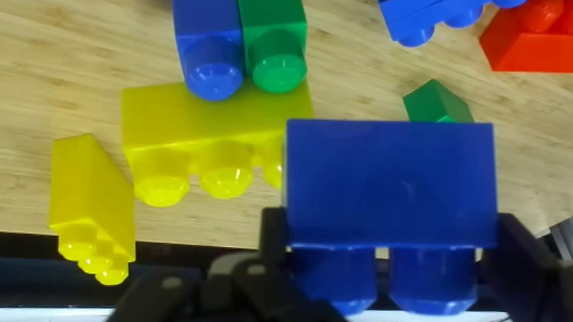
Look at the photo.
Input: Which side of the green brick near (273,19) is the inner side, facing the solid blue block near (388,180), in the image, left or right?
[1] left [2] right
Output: [2]
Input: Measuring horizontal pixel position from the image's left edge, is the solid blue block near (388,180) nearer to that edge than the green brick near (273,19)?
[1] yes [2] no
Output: [2]
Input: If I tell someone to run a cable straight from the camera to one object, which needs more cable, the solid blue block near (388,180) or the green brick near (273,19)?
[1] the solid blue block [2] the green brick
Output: [2]
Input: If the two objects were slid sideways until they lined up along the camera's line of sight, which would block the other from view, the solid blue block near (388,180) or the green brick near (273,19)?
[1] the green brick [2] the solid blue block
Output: [2]
